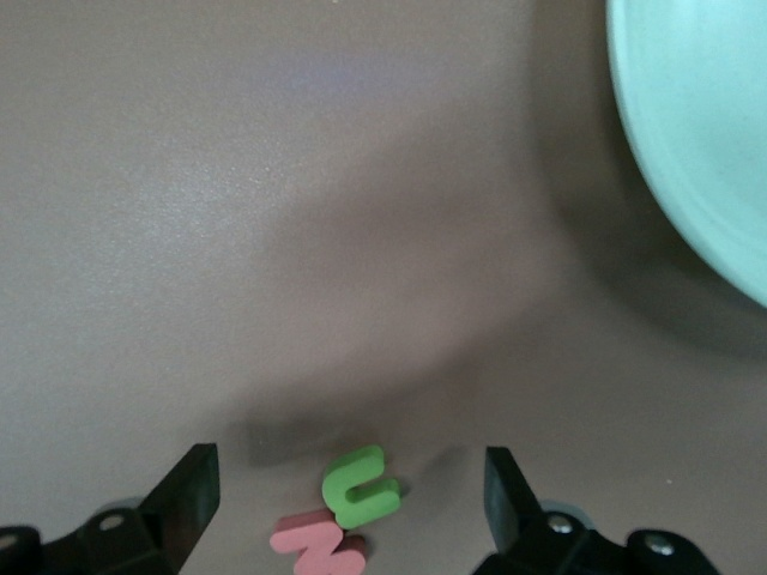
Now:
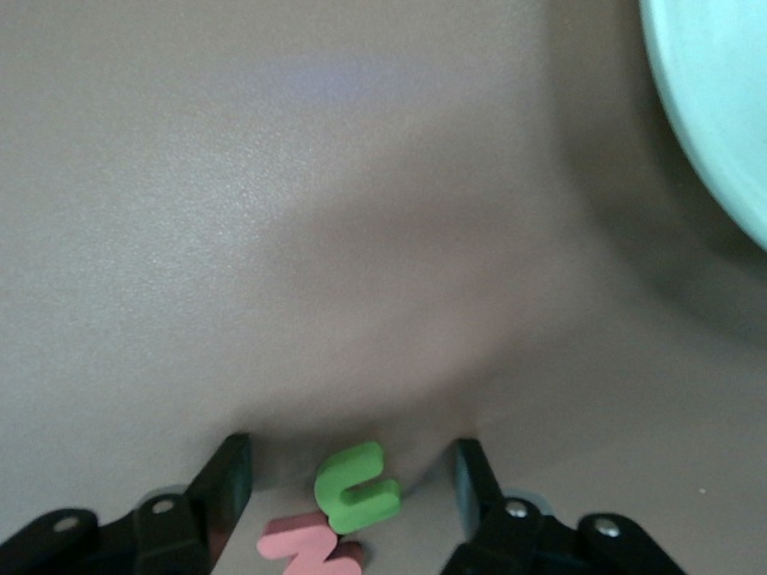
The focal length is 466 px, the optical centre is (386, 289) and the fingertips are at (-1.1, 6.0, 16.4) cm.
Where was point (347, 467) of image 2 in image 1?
[351, 469]
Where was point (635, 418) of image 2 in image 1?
[608, 416]
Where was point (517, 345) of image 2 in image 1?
[494, 338]
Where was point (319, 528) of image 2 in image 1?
[326, 524]
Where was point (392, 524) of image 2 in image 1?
[393, 518]
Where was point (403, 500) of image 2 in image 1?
[402, 497]
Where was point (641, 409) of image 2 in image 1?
[612, 406]
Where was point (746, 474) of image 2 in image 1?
[707, 466]
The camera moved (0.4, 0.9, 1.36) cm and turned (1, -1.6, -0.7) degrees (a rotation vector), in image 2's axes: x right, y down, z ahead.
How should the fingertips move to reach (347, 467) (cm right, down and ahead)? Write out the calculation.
Same point in image 1: (351, 469)
Lens distortion: small
Without the rotation = (351, 469) rotated by (-1, 1.6, 0.7) degrees = (362, 478)
Shift in x = 362 - 347 = 15 px
Pixels from centre = 362 - 386 = -24 px
Depth = (focal length * move right - pixels from centre * move ahead) / shift = (466 * 0.4 - (-24) * 1.36) / 15 = (186.4 - (-32.64)) / 15 = 219.04 / 15 = 14.6 cm
Right of the camera = (x - centre x) * depth / focal length = (347 - 386) * 14.6 / 466 = -1.2 cm
Down from the camera = (y - centre y) * depth / focal length = (467 - 289) * 14.6 / 466 = 5.6 cm
Offset = (right, down, depth) - fingertips = (-1.2, 5.6, 14.6) - (-1.1, 6.0, 16.4) = (-0.1, -0.4, -1.8) cm
Between the fingers? yes
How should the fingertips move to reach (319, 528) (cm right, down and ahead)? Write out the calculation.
Same point in image 1: (326, 524)
Lens distortion: small
Without the rotation = (326, 524) rotated by (-1, 1.6, 0.7) degrees = (336, 533)
Shift in x = 336 - 319 = 17 px
Pixels from centre = 336 - 386 = -50 px
Depth = (focal length * move right - pixels from centre * move ahead) / shift = (466 * 0.4 - (-50) * 1.36) / 17 = (186.4 - (-68)) / 17 = 254.4 / 17 = 15.0 cm
Right of the camera = (x - centre x) * depth / focal length = (319 - 386) * 15.0 / 466 = -2.2 cm
Down from the camera = (y - centre y) * depth / focal length = (528 - 289) * 15.0 / 466 = 7.7 cm
Offset = (right, down, depth) - fingertips = (-2.2, 7.7, 15.0) - (-1.1, 6.0, 16.4) = (-1.1, 1.7, -1.4) cm
Between the fingers? maybe
